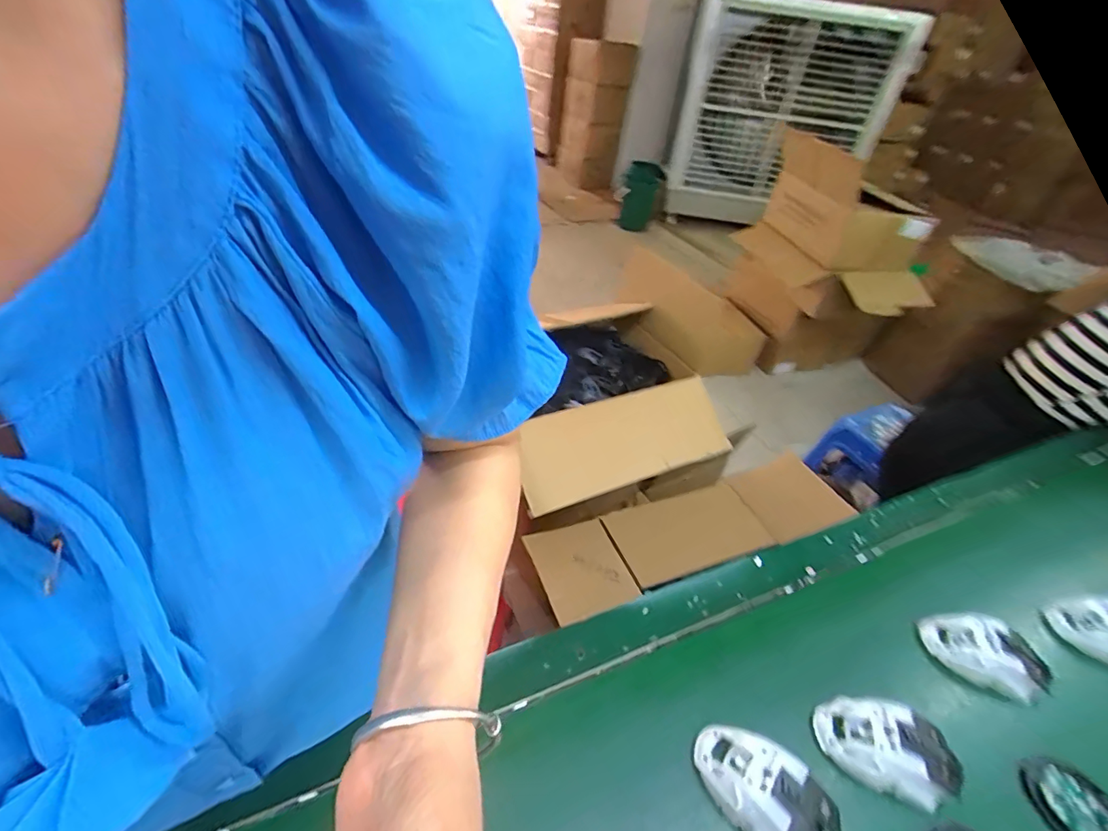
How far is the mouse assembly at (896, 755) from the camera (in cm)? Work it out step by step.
Edges: (812, 712), (963, 781)
Actual size ~ 14.5 cm
Size in pixels = sqrt((963 - 812)**2 + (781 - 712)**2) = 166 px
Focal length ~ 480 px
Distance from the camera = focal length * actual size / size in pixels = 480 * 14.5 / 166 = 41.9 cm
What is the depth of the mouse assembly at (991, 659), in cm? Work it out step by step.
Edges: (916, 622), (1049, 689)
Actual size ~ 15.4 cm
Size in pixels = sqrt((1049 - 916)**2 + (689 - 622)**2) = 149 px
Distance from the camera = focal length * actual size / size in pixels = 480 * 15.4 / 149 = 49.6 cm
